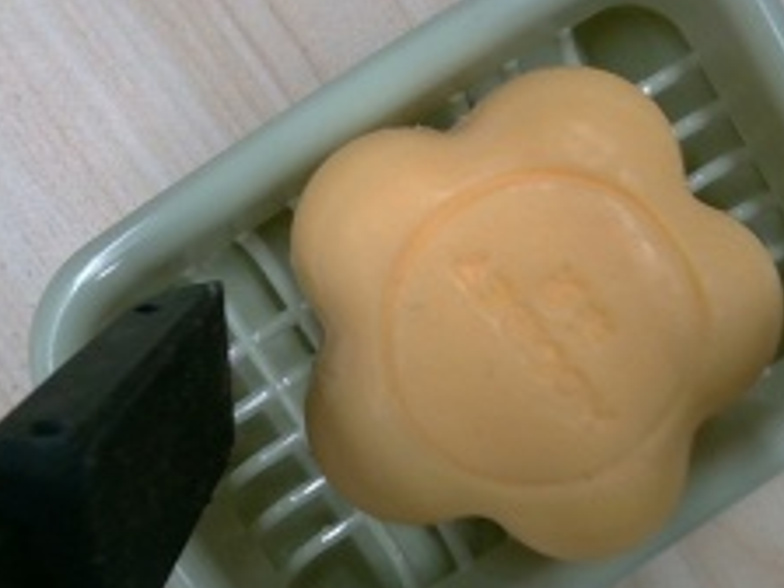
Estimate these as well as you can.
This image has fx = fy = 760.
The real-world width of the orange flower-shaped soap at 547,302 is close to 48 millimetres.
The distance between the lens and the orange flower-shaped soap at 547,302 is 75 millimetres.
